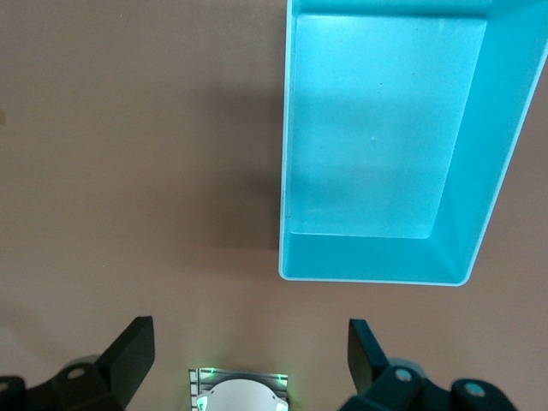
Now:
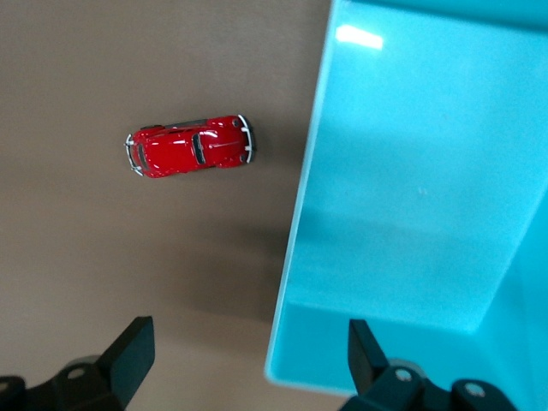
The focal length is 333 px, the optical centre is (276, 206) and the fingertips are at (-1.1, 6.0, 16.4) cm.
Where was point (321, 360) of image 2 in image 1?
[318, 264]
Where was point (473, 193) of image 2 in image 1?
[410, 135]
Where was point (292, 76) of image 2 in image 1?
[265, 63]
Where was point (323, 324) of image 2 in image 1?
[317, 243]
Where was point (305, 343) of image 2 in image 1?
[305, 256]
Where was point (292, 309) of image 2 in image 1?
[293, 237]
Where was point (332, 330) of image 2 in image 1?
[324, 247]
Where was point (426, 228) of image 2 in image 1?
[381, 165]
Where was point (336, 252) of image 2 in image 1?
[319, 191]
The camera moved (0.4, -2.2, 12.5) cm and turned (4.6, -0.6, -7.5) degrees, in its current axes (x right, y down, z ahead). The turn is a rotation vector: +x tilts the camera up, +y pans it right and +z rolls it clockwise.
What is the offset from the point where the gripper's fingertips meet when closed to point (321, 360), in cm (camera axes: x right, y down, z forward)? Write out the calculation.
Same point in image 1: (318, 264)
Lens distortion: small
With the camera's turn undone = (318, 264) rotated by (-4.6, 0.6, 7.5) degrees = (312, 297)
Disparity in y = 297 - 360 = -63 px
Pixels from centre = 297 - 206 = 91 px
Depth = (focal length * move down - pixels from centre * move ahead) / disparity = (333 * (-2.2) - 91 * 12.5) / (-63) = (-732.6 - 1137.5) / (-63) = -1870.1 / (-63) = 29.7 cm
Right of the camera: about 4.1 cm
Down from the camera: about 13.9 cm
From the fingertips = (right, down, depth) - fingertips = (4.1, 13.9, 29.7) - (-1.1, 6.0, 16.4) = (5.2, 7.9, 13.3) cm
Between the fingers? no
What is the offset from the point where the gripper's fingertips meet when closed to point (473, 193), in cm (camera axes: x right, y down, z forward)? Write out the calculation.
Same point in image 1: (410, 135)
Lens distortion: small
With the camera's turn undone = (410, 135) rotated by (-4.6, 0.6, 7.5) degrees = (419, 180)
Disparity in x = 419 - 473 = -54 px
Pixels from centre = 419 - 276 = 143 px
Depth = (focal length * move right - pixels from centre * move ahead) / disparity = (333 * 0.4 - 143 * 12.5) / (-54) = (133.2 - 1787.5) / (-54) = -1654.3 / (-54) = 30.6 cm
Right of the camera: about 18.3 cm
Down from the camera: about -1.2 cm
From the fingertips = (right, down, depth) - fingertips = (18.3, -1.2, 30.6) - (-1.1, 6.0, 16.4) = (19.4, -7.2, 14.2) cm
Between the fingers? no
